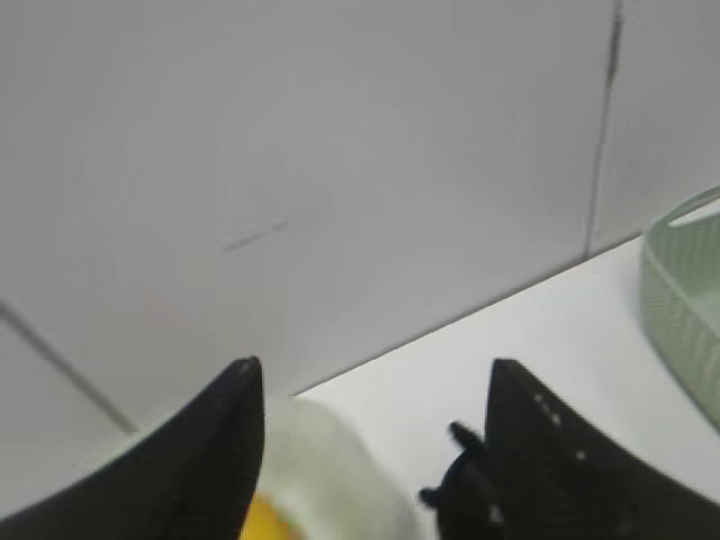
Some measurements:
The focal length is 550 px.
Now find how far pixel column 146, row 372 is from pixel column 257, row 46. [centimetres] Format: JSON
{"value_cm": 22.1}
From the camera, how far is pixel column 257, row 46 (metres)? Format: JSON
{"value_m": 0.261}
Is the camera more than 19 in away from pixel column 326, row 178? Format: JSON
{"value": false}
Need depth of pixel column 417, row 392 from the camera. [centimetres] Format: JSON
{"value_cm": 42.3}
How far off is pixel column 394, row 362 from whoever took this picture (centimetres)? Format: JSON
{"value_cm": 44.3}
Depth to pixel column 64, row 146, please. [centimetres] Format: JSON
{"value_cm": 25.4}
